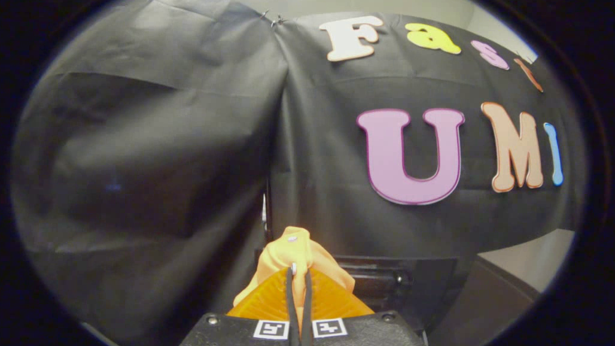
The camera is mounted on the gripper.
Prompt: What is the Euclidean distance between point (204,203) and point (328,313), in inches? Tell me briefly.
Response: approx 14.7 inches

Prompt: What depth does the camera see point (432,126) at, in inches? Tell me briefly.
Response: Around 17.4 inches.

Prompt: How far apart, point to point, are point (322,114) and point (452,96), in inches? Answer in a sentence.
Response: They're about 16.4 inches apart.

Prompt: What's the distance to point (378,295) from the camera position, in inches? Tell me briefly.
Response: 9.0 inches or so.

